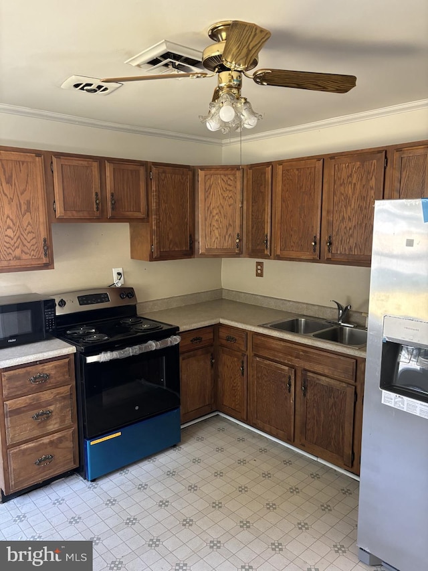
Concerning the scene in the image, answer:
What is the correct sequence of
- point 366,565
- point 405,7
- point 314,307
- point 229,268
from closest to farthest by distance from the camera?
point 405,7 → point 366,565 → point 314,307 → point 229,268

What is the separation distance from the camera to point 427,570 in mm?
1731

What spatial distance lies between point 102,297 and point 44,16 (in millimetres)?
1983

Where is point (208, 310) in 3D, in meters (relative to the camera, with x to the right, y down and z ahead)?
(-0.05, 0.22, 3.59)

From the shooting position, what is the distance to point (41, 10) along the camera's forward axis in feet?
4.81

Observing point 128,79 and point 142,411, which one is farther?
point 142,411

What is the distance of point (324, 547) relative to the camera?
82.3 inches

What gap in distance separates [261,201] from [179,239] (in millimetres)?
718

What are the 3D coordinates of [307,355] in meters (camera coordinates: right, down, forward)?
(0.63, 0.47, 2.75)

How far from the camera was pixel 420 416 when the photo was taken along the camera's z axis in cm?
172

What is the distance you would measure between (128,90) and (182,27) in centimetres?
77

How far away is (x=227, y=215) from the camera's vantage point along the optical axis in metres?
3.36

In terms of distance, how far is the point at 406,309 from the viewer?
5.71 feet

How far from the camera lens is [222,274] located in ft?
13.6

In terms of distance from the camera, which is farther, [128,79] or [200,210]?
[200,210]

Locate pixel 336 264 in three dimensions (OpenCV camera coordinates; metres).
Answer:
(0.85, -0.14, 2.85)

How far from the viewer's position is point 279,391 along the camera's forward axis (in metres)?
2.97

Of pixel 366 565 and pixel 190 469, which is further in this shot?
pixel 190 469

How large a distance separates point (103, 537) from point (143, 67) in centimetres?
241

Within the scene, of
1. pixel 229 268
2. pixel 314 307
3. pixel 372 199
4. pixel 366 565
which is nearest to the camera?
pixel 366 565

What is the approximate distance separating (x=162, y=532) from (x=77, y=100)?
2.54 metres

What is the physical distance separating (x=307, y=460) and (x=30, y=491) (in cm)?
182

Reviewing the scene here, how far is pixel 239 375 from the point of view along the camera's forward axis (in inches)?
128
